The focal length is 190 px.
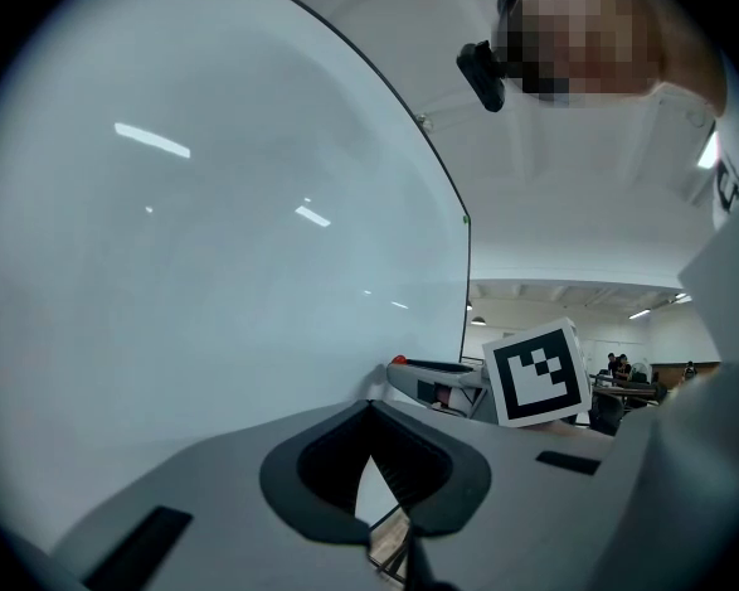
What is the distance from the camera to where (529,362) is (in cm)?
9.9

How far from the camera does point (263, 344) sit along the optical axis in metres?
0.130

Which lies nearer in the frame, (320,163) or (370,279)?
(320,163)

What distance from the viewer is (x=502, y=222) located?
2323 millimetres

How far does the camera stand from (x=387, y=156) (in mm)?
247

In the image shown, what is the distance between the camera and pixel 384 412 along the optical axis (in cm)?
8.4

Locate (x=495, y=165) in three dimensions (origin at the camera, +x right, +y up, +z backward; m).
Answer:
(1.699, 1.805, -2.038)

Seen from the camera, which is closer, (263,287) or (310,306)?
(263,287)

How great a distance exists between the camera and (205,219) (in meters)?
0.099

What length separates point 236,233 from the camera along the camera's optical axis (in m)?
0.115

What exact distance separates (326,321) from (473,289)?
6063 mm

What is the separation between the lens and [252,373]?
122 mm

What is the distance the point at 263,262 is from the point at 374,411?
0.411 feet

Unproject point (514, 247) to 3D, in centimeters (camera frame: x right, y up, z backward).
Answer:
(195.8, 67.5, -217.4)

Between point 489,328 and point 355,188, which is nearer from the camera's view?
point 355,188

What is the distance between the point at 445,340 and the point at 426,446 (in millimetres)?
395

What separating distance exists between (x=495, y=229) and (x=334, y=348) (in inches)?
119.86

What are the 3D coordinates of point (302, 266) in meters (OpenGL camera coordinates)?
(-0.056, 0.025, -0.156)

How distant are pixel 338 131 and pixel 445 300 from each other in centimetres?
37.0

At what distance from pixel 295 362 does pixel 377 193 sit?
216mm

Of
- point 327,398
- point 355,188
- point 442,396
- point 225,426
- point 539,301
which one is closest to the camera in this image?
point 225,426

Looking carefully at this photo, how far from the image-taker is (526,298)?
4547 mm

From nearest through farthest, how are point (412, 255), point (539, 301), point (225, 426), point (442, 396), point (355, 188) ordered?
point (225, 426), point (442, 396), point (355, 188), point (412, 255), point (539, 301)
